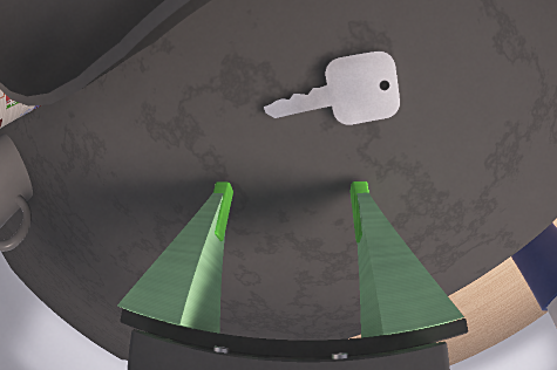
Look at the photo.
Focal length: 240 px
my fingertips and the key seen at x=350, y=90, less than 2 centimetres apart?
no
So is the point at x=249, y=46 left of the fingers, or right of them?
Left, that's it.
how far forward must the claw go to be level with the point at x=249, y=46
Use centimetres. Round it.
Close to 2 centimetres.
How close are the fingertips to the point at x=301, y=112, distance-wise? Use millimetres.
About 34 millimetres straight-line.
